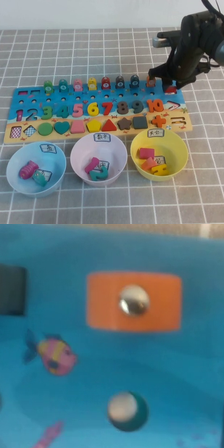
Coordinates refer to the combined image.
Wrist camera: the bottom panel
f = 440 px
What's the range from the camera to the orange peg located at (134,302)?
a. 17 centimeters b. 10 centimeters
b
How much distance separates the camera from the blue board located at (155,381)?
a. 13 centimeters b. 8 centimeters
a
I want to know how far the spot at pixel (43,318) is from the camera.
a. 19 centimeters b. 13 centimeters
b
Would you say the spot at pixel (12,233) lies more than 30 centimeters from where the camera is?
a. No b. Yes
a
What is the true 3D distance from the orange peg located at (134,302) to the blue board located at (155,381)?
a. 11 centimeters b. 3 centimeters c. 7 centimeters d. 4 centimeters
d
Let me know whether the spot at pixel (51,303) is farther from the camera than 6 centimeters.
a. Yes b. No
a
